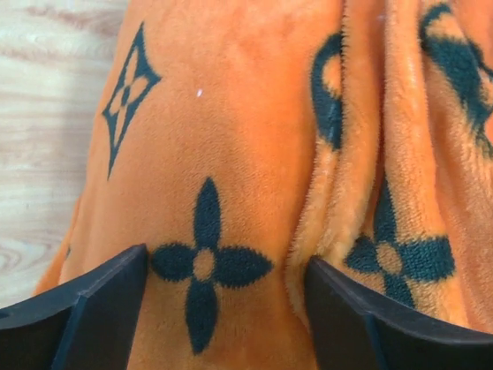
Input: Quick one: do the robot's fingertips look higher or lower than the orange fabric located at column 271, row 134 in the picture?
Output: Lower.
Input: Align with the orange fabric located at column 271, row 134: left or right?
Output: Right.
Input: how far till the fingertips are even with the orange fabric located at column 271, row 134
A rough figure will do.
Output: 0.04 m.
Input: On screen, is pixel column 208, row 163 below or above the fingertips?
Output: Above.
